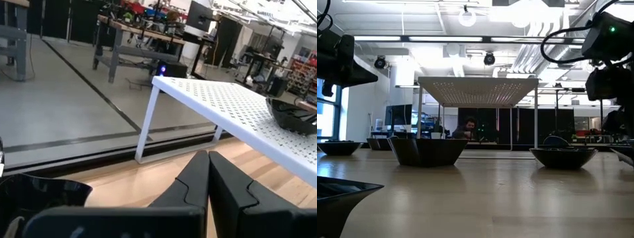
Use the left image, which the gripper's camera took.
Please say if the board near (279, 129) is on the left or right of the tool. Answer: Right
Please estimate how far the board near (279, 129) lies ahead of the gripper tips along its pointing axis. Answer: Around 17.3 cm
